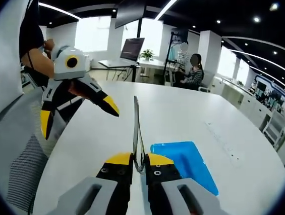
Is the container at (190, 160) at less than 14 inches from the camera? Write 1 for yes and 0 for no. 1
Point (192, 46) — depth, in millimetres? That's 3747 millimetres.
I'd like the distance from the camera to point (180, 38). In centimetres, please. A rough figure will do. Maybe 150 centimetres.
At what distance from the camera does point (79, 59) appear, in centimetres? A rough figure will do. 17 centimetres from the camera.
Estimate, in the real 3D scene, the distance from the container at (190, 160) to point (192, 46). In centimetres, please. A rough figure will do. Best guess: 490 centimetres.
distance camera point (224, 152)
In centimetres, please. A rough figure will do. The camera is 28 centimetres from point (224, 152).
